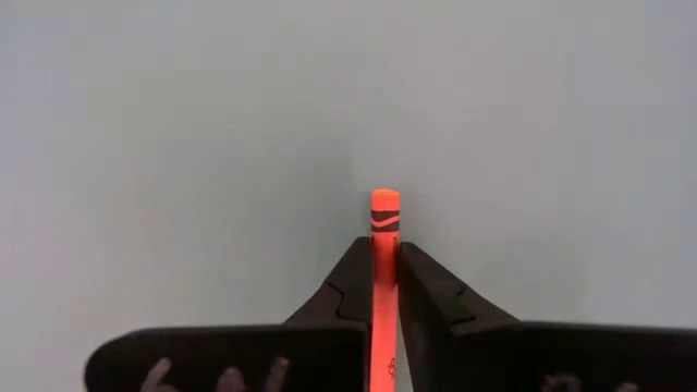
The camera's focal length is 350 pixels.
the thin orange-red wax crayon at (383, 222) z-depth: 10.2 cm
the point at (290, 253) z-depth: 11.5 cm
range the point at (574, 272) to the thin orange-red wax crayon at (383, 222): 6.5 cm
